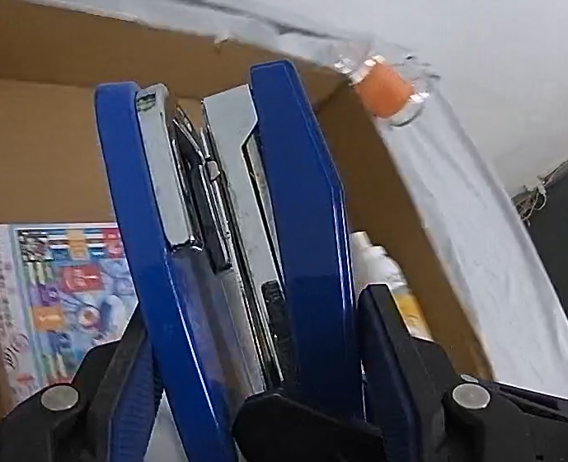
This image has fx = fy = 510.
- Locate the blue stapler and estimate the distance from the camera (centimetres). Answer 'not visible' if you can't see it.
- (218, 296), 11.9 centimetres
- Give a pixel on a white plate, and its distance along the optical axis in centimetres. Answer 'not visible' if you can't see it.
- not visible
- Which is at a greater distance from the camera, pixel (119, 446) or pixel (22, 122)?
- pixel (22, 122)
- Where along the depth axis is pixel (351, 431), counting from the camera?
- about 10.5 centimetres
